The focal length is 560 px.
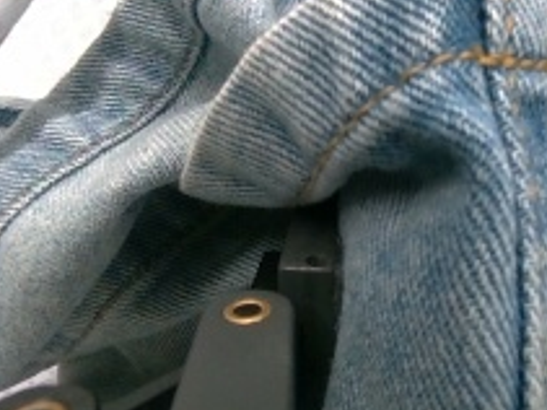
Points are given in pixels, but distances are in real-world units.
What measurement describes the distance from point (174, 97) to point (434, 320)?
5.2 centimetres

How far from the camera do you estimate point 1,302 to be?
0.296 ft

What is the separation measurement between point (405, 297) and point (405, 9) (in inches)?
1.27

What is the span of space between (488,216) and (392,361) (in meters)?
0.020

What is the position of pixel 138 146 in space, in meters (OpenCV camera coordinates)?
(-0.020, -0.009, 0.088)

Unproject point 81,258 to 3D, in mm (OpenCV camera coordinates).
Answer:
(-28, 8, 91)

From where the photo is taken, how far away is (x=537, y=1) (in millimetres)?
56

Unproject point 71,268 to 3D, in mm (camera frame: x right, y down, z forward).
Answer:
(-30, 10, 91)

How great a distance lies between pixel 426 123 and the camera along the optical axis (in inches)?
2.32

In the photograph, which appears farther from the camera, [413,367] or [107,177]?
[107,177]

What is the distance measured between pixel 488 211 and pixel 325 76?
0.95 inches

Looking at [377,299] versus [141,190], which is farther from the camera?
[141,190]

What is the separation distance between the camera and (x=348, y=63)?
6.3cm

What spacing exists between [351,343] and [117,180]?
42 mm

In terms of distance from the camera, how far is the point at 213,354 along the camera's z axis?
0.064m

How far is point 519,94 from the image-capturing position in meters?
0.057

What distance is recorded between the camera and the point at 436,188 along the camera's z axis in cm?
6.3

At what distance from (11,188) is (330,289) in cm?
5.1

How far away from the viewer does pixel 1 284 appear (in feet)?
0.295

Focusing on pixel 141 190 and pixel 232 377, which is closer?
pixel 232 377

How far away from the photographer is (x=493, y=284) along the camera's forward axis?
57mm
